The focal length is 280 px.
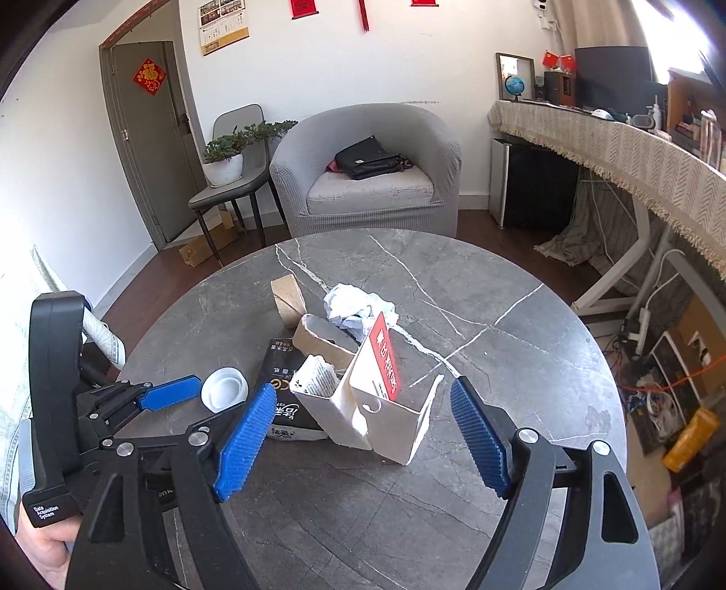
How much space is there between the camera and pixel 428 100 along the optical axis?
45.70 inches

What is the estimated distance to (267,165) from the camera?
1299 millimetres

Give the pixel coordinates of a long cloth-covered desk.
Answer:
(635,154)

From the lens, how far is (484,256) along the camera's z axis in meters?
0.294

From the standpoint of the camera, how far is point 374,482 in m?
0.141

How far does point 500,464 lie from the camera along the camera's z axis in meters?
0.063

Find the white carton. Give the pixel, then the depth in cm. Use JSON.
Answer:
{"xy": [386, 409], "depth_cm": 10.5}

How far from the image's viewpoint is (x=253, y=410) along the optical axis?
3.50 inches

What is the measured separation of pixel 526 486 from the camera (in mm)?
49

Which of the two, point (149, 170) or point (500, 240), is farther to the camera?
point (149, 170)

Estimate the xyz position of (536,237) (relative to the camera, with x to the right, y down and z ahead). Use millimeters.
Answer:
(942, -372, 1265)

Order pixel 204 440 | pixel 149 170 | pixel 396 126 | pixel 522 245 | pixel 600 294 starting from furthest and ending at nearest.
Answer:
pixel 149 170
pixel 522 245
pixel 396 126
pixel 600 294
pixel 204 440

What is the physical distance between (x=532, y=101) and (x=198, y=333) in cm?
139.8

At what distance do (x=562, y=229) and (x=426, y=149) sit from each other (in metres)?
0.970

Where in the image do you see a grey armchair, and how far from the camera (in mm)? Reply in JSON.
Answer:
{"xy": [368, 168], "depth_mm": 1055}

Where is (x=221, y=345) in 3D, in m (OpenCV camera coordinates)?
(-0.136, 0.038, 0.243)

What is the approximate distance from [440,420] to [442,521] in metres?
0.067

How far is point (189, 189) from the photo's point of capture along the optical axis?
6.994 feet

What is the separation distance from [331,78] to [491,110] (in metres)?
0.886

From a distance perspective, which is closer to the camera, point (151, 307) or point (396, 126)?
point (396, 126)

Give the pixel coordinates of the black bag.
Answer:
(284,386)

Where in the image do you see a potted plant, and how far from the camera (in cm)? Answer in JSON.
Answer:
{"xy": [227, 154], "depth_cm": 102.8}
